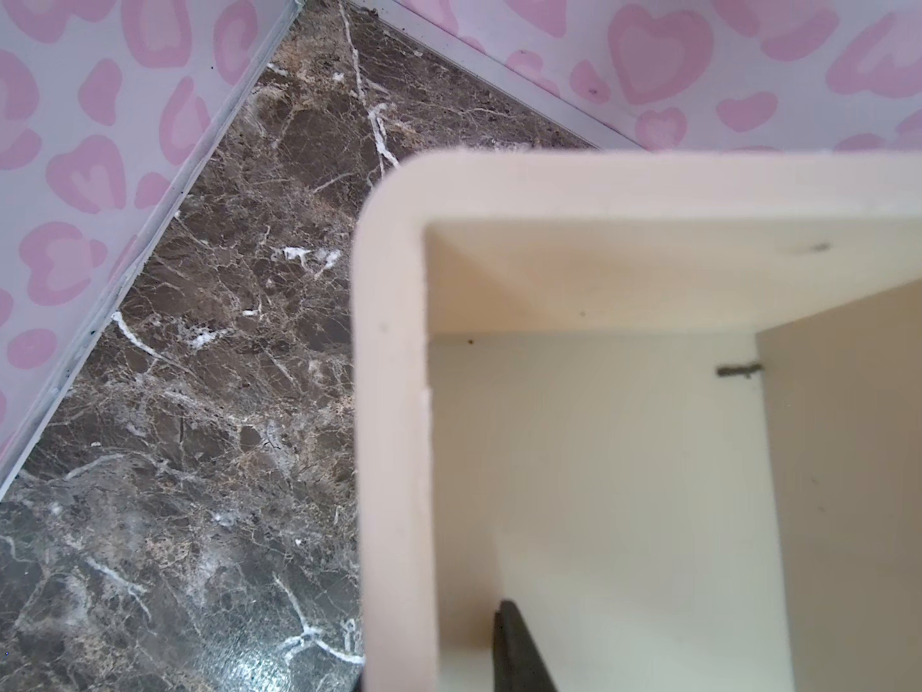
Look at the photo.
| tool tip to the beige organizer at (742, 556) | 4 inches. |
